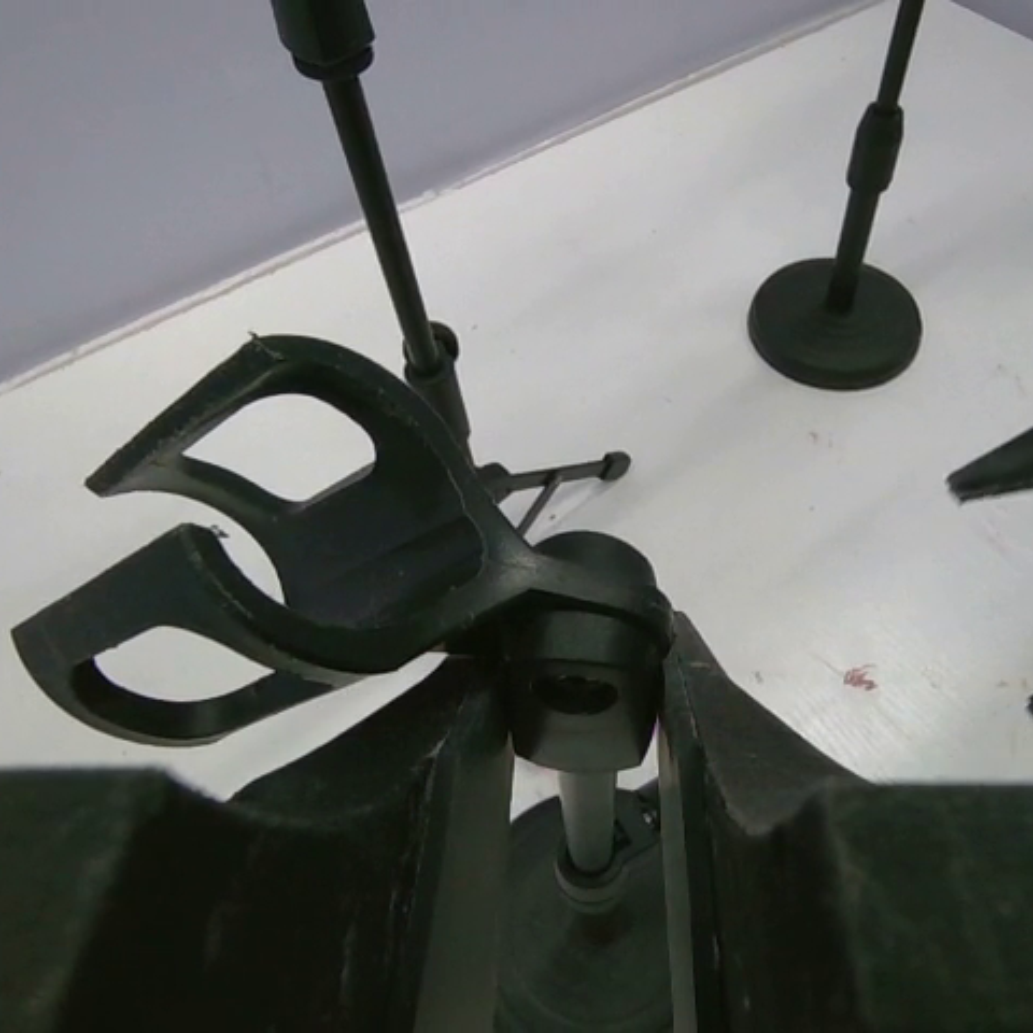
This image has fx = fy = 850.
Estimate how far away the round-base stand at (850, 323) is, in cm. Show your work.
Physical size ≈ 10.9 cm
Opposite edges: (750, 323), (922, 323)
Apparent size = 922 − 750 = 172 px
Depth = focal length × physical size / apparent size = 850 × 10.9 / 172 = 53.9 cm
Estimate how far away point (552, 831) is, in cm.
36.4
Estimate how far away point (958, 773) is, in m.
0.39
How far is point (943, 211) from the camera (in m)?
0.61
